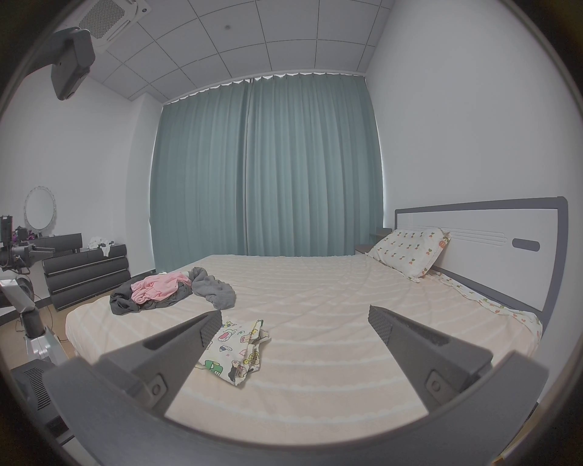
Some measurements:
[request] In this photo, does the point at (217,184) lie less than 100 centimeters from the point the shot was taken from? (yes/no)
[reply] No
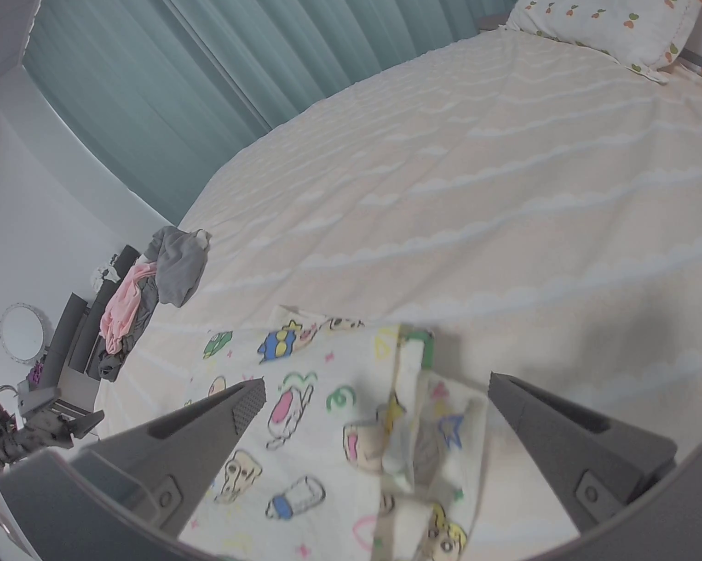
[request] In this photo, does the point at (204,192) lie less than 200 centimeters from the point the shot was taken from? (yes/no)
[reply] Yes
